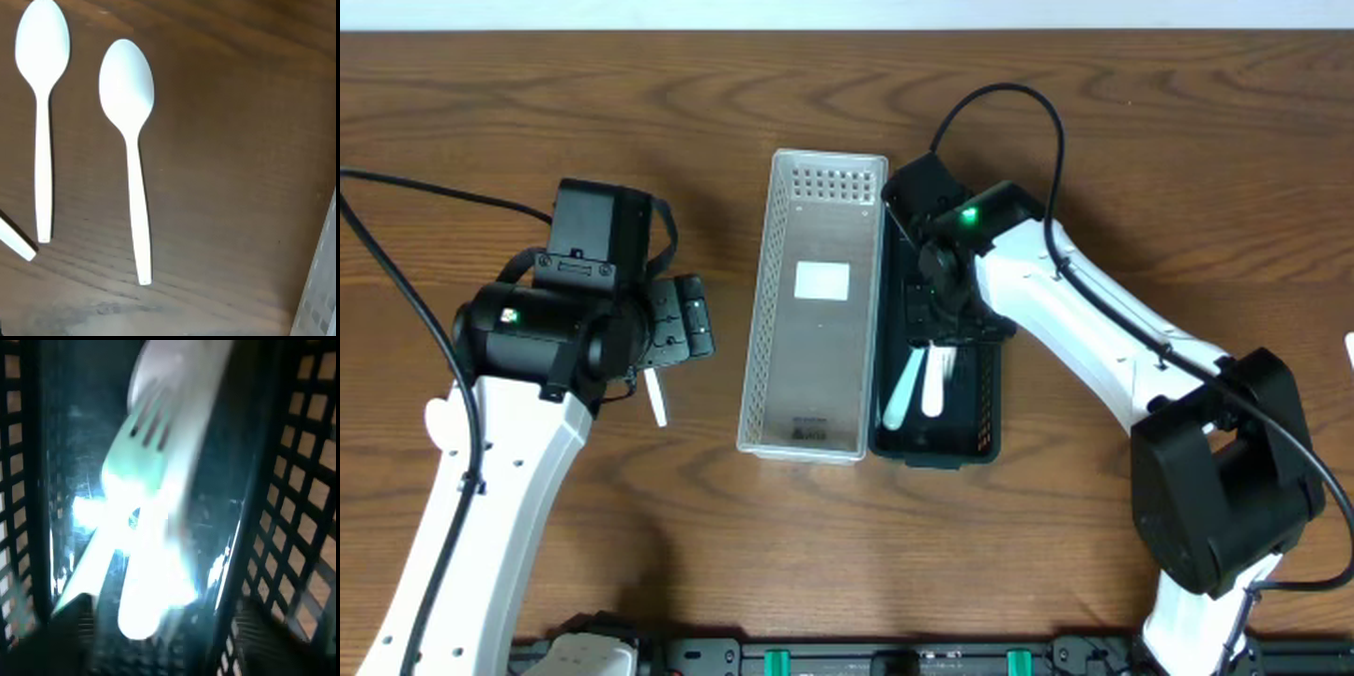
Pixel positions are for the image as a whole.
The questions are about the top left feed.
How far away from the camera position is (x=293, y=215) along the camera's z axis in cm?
28.3

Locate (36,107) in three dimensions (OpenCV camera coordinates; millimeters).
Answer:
(-91, -41, 290)

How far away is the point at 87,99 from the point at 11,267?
12.9cm

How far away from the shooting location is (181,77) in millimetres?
287

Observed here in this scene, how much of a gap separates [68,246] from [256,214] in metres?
0.133

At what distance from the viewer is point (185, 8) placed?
0.288 m

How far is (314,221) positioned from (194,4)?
170mm

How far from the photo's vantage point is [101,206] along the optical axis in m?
0.287

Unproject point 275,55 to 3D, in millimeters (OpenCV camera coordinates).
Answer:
(74, -77, 286)

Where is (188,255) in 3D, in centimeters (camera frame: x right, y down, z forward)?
(1.5, 6.1, 28.4)

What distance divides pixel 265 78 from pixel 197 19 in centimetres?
6.1

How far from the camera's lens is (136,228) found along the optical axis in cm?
28.6

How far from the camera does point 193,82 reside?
0.287 meters

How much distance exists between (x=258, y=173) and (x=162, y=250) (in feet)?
0.279

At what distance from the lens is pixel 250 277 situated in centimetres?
28.3

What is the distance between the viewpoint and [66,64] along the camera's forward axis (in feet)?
0.948

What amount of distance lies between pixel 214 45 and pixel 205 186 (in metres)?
0.097

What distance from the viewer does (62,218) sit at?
0.288 meters
